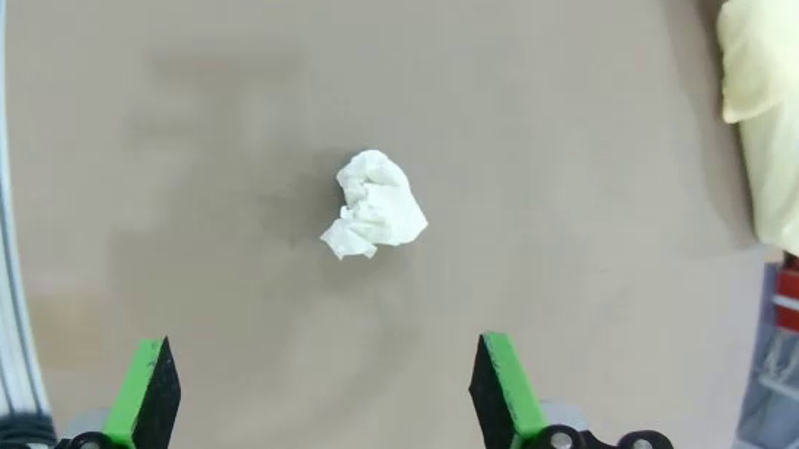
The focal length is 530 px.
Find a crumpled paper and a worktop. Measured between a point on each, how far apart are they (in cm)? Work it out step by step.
Crumpled paper: pixel (373, 206), depth ≈ 26.5 cm
Worktop: pixel (229, 13), depth ≈ 27.2 cm
Difference across the image ≈ 13.0 cm
Depth difference = 27.2 - 26.5 = 0.7 cm
Distance = sqrt(difference across the image^2 + depth difference^2) = sqrt(13.0^2 + 0.7^2) = 13.0 cm
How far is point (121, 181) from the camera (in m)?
0.27
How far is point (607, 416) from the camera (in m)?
0.35
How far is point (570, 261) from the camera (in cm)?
32.8
